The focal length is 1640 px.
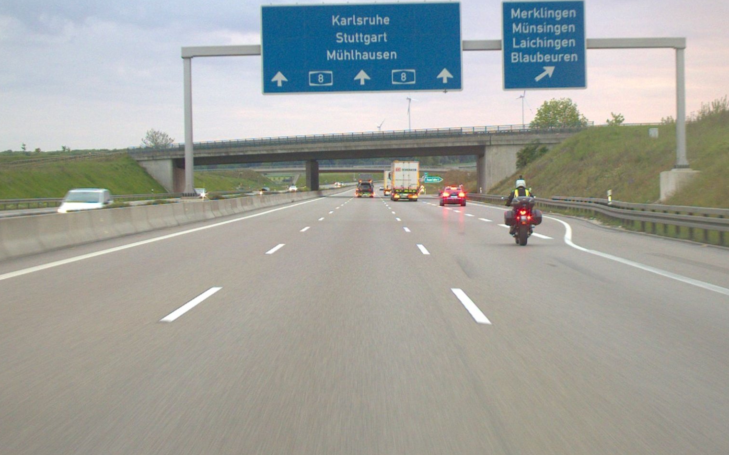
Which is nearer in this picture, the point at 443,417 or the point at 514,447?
the point at 514,447

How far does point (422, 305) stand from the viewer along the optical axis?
66.0ft

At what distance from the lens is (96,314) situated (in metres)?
18.8

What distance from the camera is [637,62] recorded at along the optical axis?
243 feet

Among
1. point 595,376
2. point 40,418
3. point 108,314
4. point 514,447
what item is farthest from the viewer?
point 108,314

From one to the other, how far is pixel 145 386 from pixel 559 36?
63577 millimetres

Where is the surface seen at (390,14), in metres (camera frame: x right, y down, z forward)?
(1.20, -9.59, 74.36)

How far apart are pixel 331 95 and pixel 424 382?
6249cm

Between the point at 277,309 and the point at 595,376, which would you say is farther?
the point at 277,309

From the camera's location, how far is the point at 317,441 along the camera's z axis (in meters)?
9.73

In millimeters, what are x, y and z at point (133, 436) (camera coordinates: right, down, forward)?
(-1404, 1265, 10033)

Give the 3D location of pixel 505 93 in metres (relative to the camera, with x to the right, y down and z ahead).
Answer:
(6.40, -6.04, 74.50)

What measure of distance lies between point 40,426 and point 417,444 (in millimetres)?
2406

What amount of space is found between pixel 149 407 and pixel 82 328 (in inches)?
234

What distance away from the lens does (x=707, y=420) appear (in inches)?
426

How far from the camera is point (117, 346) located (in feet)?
49.5

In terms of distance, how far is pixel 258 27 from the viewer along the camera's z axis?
74.3 metres

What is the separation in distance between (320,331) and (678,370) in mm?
4451

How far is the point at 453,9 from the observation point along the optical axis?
74.3 metres

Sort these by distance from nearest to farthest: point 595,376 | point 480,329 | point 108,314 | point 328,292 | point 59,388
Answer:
point 59,388, point 595,376, point 480,329, point 108,314, point 328,292

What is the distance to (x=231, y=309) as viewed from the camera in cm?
1973

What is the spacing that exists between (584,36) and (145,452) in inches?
2626
